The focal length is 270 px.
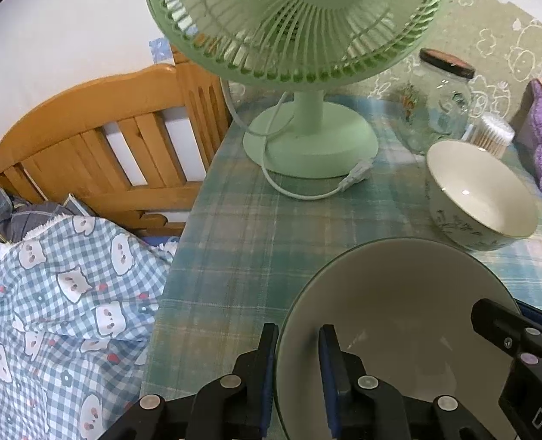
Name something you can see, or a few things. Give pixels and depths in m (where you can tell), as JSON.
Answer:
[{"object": "bear-print quilt", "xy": [44, 298]}, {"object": "grey plate", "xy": [397, 328], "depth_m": 0.127}]

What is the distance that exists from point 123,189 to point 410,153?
2.036ft

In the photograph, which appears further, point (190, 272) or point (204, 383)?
point (190, 272)

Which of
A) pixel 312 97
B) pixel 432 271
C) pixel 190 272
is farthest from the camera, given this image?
pixel 312 97

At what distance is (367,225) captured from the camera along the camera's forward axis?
239 mm

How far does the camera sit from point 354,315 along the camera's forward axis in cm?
12.5

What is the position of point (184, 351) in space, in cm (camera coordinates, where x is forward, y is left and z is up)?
(17.7, 6.9, -9.8)

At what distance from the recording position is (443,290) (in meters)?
0.115

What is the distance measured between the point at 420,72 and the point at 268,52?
208mm

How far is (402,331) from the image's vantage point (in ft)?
0.412

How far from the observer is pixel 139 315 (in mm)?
440

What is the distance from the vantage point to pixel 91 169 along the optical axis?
21.25 inches

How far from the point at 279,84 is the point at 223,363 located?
0.218 metres

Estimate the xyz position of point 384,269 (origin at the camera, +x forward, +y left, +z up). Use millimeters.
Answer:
(122, -57, -23)

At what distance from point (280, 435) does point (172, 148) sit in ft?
1.706

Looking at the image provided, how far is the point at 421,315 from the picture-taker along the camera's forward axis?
0.123m

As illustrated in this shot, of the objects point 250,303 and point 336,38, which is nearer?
point 336,38

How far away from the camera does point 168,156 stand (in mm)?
506
